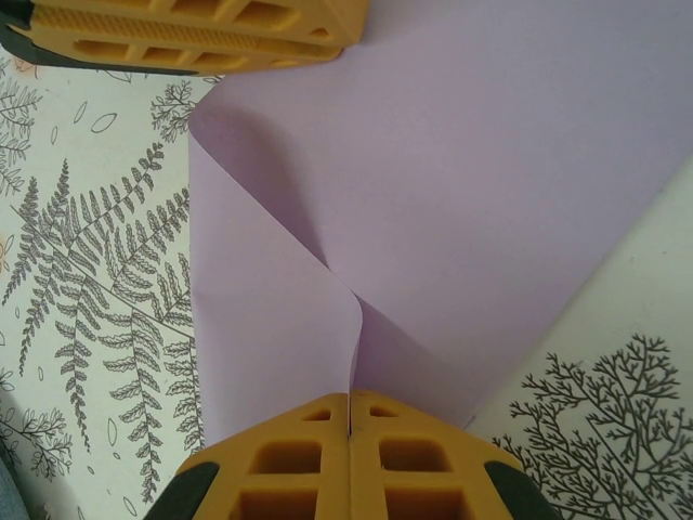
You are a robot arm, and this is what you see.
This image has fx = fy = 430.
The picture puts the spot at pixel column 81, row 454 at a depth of 5.4 in.
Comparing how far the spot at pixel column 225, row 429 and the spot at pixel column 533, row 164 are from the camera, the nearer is the spot at pixel column 533, row 164.
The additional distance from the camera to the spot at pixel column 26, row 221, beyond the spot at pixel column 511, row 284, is 2.8 in.
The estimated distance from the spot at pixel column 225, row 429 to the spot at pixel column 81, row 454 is 2.5 in.
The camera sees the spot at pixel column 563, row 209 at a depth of 3.2 in.
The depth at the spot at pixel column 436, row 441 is 2.8 in.
